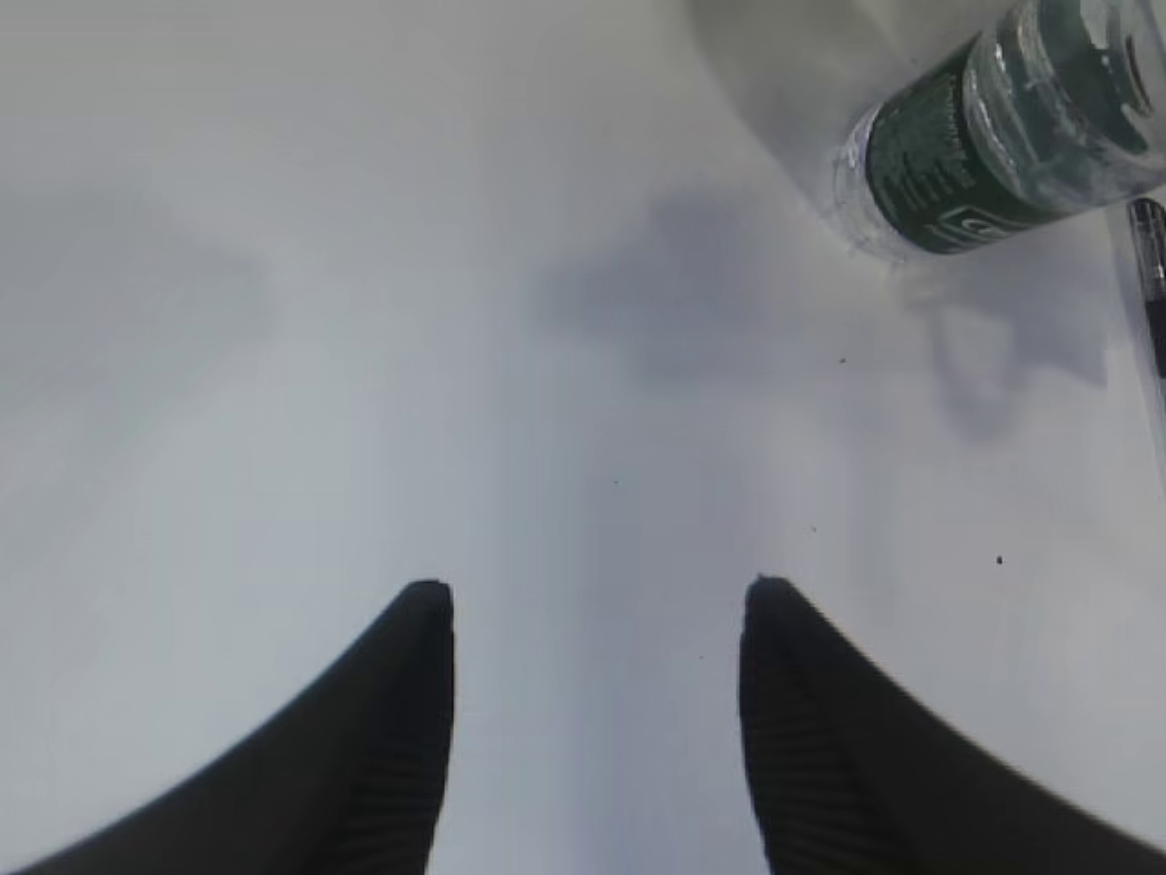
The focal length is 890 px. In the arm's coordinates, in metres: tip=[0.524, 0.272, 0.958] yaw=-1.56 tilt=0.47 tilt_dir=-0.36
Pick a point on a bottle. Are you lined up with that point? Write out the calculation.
Bottle: pixel (1033, 128)
Spot straight below the gripper: (493, 538)
Gap right in the picture ≈ 0.126 m
Gap up in the picture ≈ 0.110 m
Picture right, in the arm's axes = (cos(yaw), sin(yaw)) = (cos(-1.56), sin(-1.56)) = (0.011, -1.000)
Picture up, in the arm's axes = (-sin(yaw), cos(yaw)) = (1.000, 0.011)
Move = gap right × picture right + gap up × picture up = 0.126 × (0.011, -1.000) + 0.110 × (1.000, 0.011) = (0.111, -0.125) m
Goal = tip + move = (0.524, 0.272) + (0.111, -0.125) = (0.635, 0.147) m
Length of the move = √(0.111² + (-0.125)²) = 0.167 m
Lined up (within 0.02 m)? 0.167 ≥ 0.02, so no
